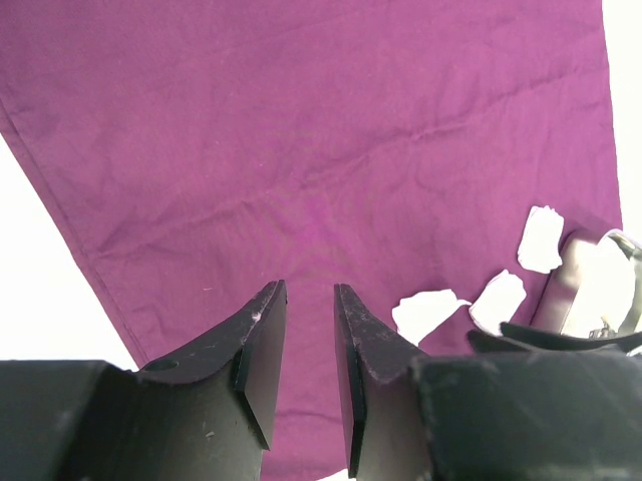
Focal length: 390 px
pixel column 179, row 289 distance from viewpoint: 32.7 cm
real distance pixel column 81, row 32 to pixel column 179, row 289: 20.0 cm
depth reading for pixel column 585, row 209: 49.8 cm
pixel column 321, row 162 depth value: 35.5 cm
